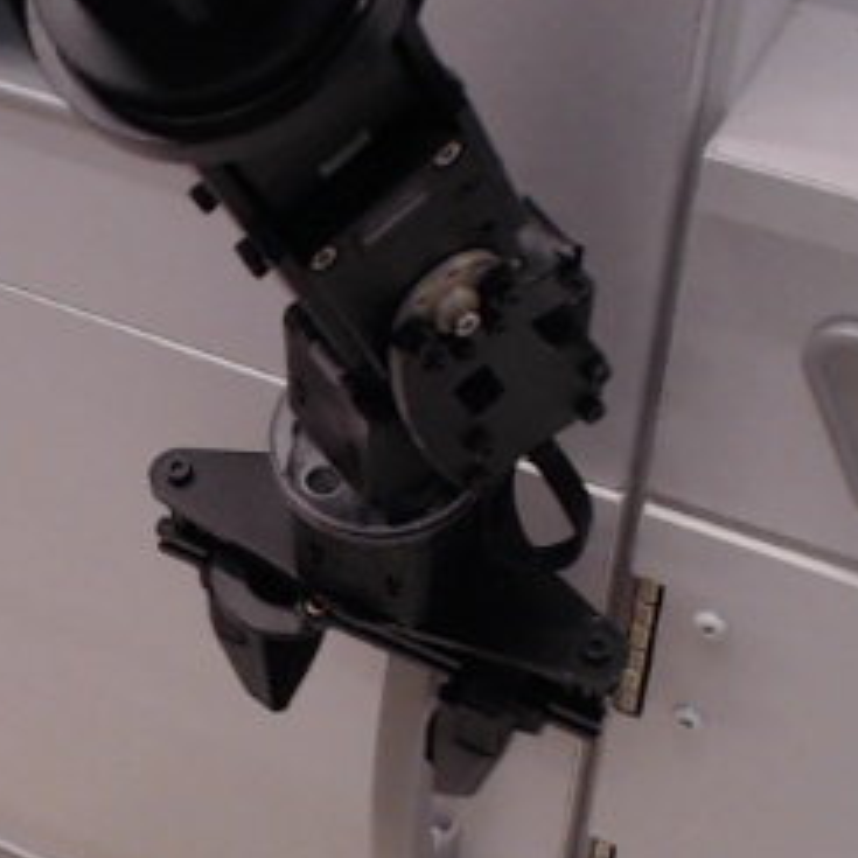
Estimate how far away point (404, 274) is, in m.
0.311
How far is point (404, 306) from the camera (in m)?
0.318
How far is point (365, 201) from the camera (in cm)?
29.4
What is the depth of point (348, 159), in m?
0.297
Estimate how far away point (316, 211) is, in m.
0.297
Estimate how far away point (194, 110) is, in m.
0.261
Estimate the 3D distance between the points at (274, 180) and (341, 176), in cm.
1.3
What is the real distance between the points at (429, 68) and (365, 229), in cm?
2.4
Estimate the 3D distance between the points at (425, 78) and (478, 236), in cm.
3.1
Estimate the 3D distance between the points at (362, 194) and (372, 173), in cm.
0.3
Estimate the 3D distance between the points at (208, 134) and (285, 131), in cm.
2.6
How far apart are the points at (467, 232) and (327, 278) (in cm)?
2.5
